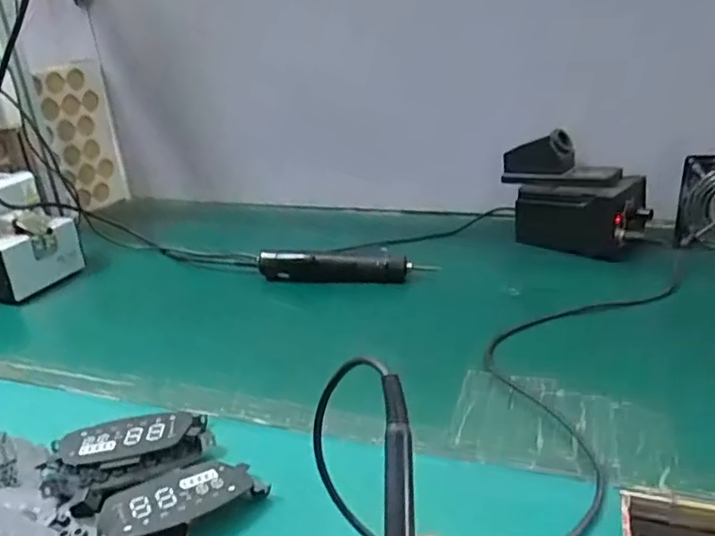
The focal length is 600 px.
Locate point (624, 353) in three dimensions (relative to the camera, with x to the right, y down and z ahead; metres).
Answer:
(0.292, 0.093, 0.657)

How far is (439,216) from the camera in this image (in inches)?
38.72

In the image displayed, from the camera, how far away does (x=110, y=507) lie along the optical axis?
0.408 meters

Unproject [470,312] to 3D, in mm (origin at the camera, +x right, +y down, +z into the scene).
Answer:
(133, 53, 706)

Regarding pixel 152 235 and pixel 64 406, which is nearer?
pixel 64 406

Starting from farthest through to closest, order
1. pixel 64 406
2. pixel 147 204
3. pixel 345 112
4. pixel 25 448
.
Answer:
pixel 345 112, pixel 147 204, pixel 64 406, pixel 25 448

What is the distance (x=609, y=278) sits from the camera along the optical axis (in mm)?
748

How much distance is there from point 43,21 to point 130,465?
3.181ft

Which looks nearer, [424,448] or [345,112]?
[424,448]

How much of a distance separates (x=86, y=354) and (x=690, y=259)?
0.810m

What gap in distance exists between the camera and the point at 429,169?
1.568 metres

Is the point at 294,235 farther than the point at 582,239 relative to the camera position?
Yes

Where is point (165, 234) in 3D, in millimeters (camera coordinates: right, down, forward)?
(-345, -61, 1066)

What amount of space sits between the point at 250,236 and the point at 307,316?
1.030 feet

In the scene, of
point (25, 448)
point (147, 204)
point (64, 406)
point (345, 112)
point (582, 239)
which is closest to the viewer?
point (25, 448)

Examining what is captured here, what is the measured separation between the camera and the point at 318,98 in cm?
135.7

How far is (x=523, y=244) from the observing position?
83.5 centimetres

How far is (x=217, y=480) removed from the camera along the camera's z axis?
1.429 feet

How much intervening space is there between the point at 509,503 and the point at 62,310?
659mm

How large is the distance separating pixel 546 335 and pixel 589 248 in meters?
0.195

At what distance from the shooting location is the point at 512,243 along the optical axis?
0.839 meters

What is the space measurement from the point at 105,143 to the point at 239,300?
1.790 ft

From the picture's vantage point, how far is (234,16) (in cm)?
114.5
